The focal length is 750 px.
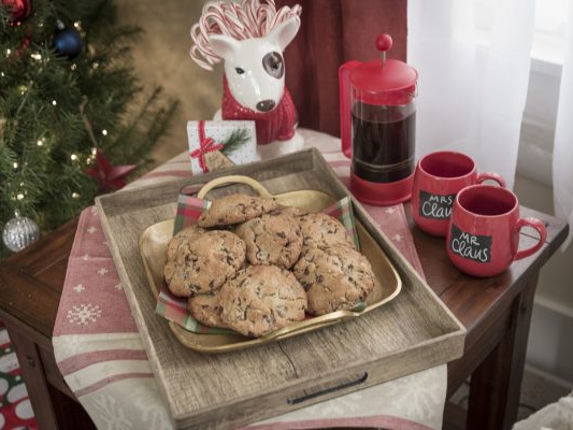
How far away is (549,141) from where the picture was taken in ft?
4.32

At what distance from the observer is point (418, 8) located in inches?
49.5

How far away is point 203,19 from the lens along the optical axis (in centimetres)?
120

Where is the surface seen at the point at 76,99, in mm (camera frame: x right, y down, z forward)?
(-466, -257, 1655)

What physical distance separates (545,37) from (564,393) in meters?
0.77

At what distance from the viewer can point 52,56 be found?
1.54 metres

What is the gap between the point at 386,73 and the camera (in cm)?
109

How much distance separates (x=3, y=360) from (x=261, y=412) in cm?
116

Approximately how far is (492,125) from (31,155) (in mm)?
887

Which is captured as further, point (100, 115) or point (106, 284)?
point (100, 115)

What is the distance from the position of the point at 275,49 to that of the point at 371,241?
359 millimetres

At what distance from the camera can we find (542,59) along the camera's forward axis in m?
1.26

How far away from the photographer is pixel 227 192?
1.20 metres

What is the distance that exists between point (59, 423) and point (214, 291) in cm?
44

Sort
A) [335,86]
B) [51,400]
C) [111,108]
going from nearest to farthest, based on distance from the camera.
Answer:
1. [51,400]
2. [335,86]
3. [111,108]

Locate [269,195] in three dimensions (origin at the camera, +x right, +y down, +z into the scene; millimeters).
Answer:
(-26, -30, 1118)

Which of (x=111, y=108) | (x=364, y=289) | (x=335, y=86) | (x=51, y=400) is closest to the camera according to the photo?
(x=364, y=289)

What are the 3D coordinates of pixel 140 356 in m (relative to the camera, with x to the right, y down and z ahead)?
(-0.18, 0.18, 0.92)

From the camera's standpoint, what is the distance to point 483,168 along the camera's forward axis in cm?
130

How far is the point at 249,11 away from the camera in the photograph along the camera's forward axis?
3.89 feet

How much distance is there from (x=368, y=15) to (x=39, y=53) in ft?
2.29

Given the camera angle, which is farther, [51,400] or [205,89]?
[205,89]

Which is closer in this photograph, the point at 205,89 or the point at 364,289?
the point at 364,289
